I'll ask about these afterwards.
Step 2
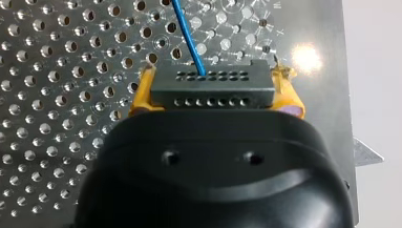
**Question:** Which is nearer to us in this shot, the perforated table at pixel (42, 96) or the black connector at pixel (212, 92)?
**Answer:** The black connector

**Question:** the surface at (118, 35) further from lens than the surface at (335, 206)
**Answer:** Yes

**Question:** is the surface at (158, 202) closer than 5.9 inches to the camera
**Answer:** Yes

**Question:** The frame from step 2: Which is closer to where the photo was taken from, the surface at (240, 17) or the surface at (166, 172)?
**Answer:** The surface at (166, 172)

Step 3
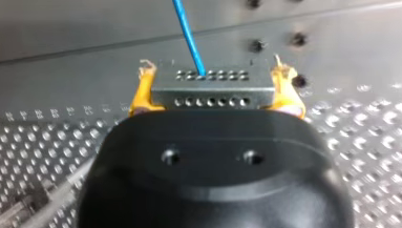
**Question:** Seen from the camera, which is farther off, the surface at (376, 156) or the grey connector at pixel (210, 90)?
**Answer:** The surface at (376, 156)

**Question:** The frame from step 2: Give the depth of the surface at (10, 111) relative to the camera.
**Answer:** 10 inches

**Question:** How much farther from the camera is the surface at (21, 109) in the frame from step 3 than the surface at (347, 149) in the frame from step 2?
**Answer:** 2 inches

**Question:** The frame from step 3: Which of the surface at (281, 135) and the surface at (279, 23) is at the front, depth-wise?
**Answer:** The surface at (281, 135)

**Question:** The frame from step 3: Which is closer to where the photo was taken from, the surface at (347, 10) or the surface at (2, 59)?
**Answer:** The surface at (347, 10)

